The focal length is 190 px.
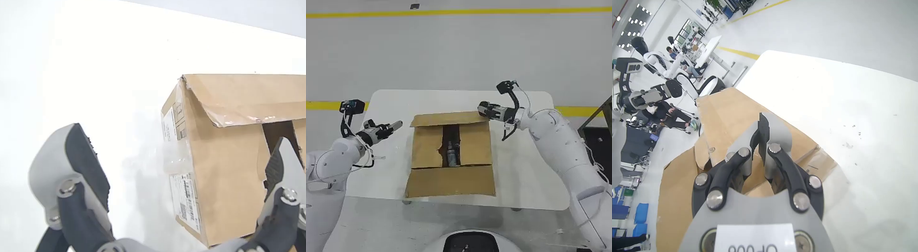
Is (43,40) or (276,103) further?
(43,40)

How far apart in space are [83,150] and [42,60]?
0.385 meters

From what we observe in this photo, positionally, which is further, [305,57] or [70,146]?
[305,57]

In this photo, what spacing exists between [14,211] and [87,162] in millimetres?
337

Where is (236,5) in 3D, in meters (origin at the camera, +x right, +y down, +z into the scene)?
(0.648, -0.955, 1.407)

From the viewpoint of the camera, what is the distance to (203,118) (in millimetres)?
256

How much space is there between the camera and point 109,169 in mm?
380

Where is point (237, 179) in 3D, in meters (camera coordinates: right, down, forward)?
(0.113, 0.073, 0.241)

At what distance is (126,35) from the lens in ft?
1.495

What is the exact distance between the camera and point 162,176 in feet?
1.287

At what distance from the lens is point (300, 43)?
54.9 cm

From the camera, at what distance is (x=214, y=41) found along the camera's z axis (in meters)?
0.495

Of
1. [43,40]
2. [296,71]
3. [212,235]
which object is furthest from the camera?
[296,71]

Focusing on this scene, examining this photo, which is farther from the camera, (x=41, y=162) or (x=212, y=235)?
(x=212, y=235)

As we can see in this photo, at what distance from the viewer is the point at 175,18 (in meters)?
0.490

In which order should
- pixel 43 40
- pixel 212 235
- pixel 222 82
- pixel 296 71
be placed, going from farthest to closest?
pixel 296 71
pixel 43 40
pixel 222 82
pixel 212 235

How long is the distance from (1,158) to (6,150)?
0.047 ft

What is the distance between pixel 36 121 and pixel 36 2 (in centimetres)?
26.9

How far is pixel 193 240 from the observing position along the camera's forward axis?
1.208ft

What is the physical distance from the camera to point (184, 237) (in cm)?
36.7

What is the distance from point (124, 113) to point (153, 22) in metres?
0.248

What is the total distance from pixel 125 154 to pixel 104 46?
0.244 m

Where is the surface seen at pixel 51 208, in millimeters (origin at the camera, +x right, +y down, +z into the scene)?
(-43, 35, 85)
